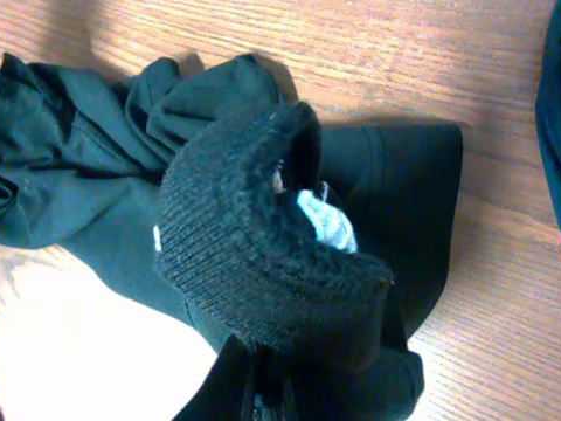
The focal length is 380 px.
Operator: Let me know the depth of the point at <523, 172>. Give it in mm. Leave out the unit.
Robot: 254
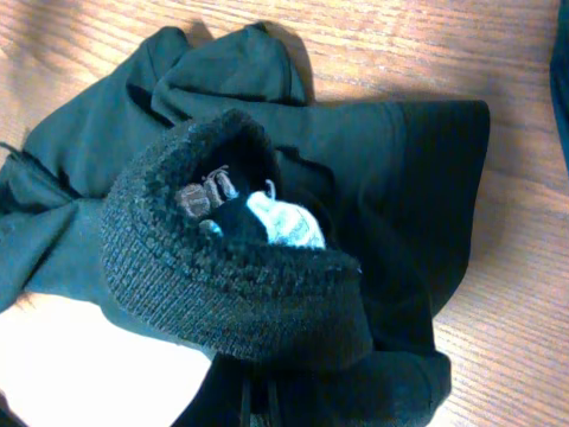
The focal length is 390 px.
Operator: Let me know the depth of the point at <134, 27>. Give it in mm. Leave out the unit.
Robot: 358
